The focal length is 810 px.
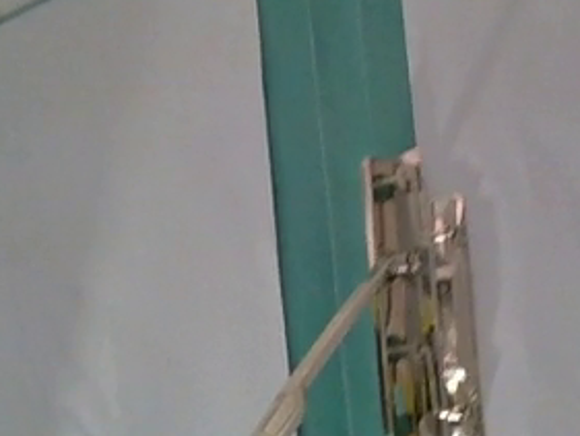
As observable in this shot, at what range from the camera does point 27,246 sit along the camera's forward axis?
0.370 m

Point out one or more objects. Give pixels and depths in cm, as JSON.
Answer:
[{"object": "small silver metal clip", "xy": [422, 329], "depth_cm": 22.4}]

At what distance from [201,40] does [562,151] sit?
150 mm

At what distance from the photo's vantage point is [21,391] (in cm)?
36.6

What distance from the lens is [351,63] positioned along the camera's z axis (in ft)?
0.834

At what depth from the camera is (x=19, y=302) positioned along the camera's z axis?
372mm

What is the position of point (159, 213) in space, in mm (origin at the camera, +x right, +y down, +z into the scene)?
(-48, -2, 312)

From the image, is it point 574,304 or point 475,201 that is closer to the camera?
point 574,304

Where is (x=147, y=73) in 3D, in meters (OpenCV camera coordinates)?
(-0.054, -0.056, 0.322)

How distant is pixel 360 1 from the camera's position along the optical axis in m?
0.253

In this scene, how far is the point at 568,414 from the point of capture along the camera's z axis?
0.200m

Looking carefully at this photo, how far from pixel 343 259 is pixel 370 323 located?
0.022 m

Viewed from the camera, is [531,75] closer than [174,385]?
Yes

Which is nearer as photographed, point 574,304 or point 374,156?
point 574,304

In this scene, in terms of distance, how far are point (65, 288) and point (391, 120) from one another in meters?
0.172

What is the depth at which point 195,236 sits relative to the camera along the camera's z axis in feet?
0.976

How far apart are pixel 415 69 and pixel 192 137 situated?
98 millimetres

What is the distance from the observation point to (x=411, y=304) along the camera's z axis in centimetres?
22.6
